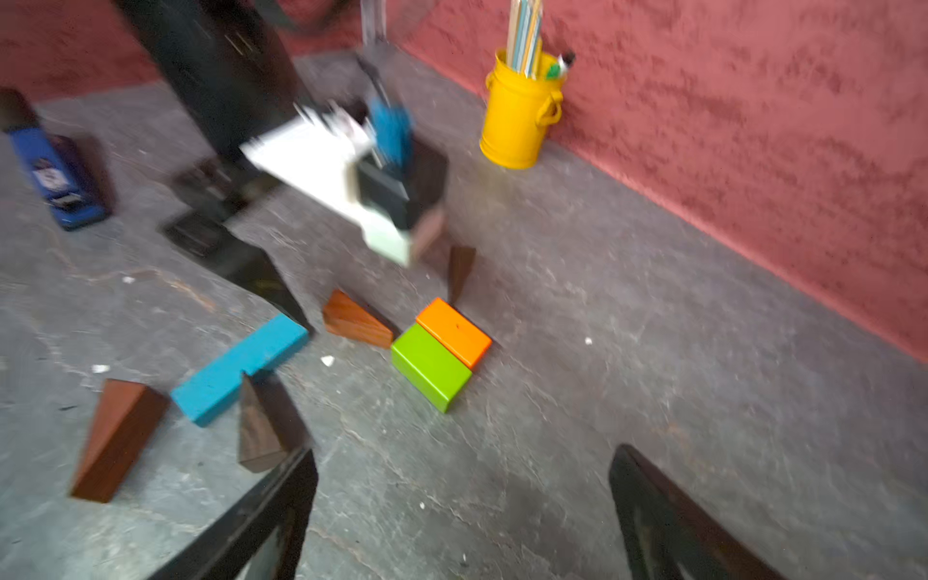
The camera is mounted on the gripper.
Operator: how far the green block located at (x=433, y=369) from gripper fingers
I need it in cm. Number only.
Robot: 15.5
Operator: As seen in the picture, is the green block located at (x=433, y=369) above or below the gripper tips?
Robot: above
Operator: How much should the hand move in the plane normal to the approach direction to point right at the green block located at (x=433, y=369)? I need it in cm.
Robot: left by 2.1, down by 7.7
